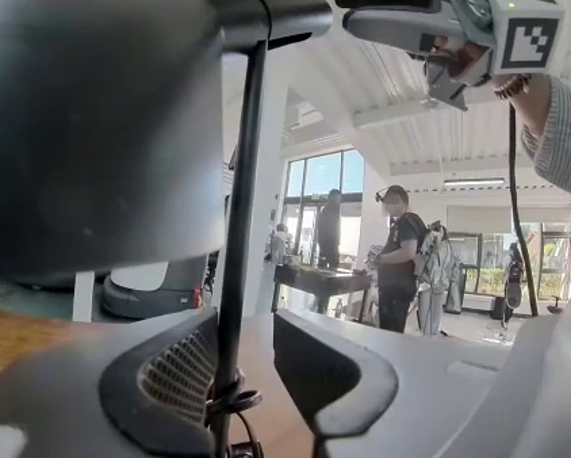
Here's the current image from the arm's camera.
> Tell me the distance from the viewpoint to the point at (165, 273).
1.25 m.
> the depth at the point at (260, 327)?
0.72 m.
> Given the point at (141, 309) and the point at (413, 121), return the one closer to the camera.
The point at (141, 309).
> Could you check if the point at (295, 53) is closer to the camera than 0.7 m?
No.
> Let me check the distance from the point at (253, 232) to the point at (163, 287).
0.75 m.
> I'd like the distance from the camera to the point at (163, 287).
1.23 m.
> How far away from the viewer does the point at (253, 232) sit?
1.27 m.
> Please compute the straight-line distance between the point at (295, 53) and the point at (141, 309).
2.53 m.
